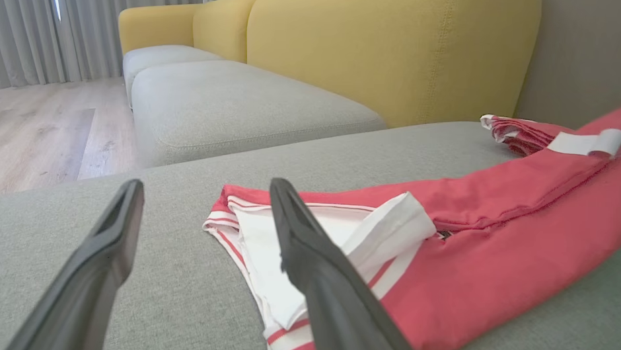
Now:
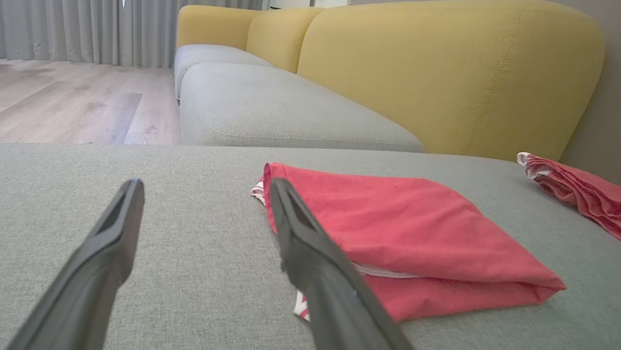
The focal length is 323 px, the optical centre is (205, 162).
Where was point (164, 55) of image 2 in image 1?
[112, 64]
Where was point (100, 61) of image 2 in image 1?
[46, 81]
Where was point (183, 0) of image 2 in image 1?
[122, 4]
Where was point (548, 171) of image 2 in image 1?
[516, 132]
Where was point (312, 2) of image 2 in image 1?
out of view
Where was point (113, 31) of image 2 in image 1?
[54, 47]
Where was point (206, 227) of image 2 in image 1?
[152, 291]
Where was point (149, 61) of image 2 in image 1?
[98, 72]
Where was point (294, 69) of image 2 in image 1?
[244, 59]
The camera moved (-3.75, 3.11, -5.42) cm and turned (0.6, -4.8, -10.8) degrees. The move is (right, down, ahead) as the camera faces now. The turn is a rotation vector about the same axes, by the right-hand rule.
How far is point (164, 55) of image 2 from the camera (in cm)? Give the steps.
In image 1: (112, 64)
Lens distortion: small
Without the rotation = (112, 64) rotated by (-0.6, 4.8, 10.8) degrees = (160, 57)
Disparity in x = 160 - 164 = -4 px, too small to triangulate
Depth by eye: about 358.7 cm
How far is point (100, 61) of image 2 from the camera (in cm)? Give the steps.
In image 1: (46, 81)
Lens distortion: small
Without the rotation = (46, 81) rotated by (-0.6, 4.8, 10.8) degrees = (95, 62)
Disparity in x = 95 - 100 = -5 px, too small to triangulate
Depth by eye: about 355.9 cm
